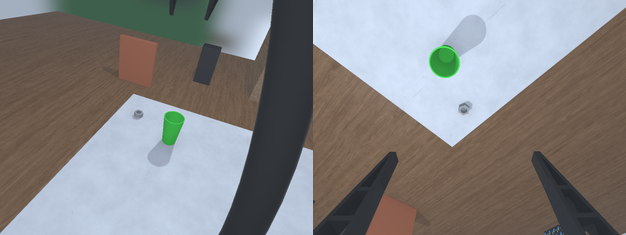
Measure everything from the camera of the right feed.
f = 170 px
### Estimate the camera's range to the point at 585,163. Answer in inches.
80.1 inches.

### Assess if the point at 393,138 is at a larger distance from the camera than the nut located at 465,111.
Yes.

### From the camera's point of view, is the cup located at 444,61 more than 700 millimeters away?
No.

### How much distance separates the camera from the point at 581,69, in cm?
143.4 centimeters.

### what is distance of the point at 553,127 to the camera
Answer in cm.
172.5 centimeters.

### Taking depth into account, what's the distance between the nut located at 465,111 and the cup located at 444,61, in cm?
16.6 centimeters.

